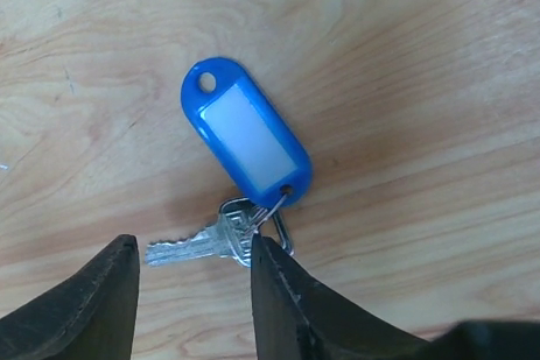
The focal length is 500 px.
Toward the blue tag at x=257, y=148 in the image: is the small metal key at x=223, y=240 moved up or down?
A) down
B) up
B) up
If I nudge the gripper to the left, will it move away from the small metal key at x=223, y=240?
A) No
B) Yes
B) Yes
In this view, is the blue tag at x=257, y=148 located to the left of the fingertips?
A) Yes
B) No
B) No
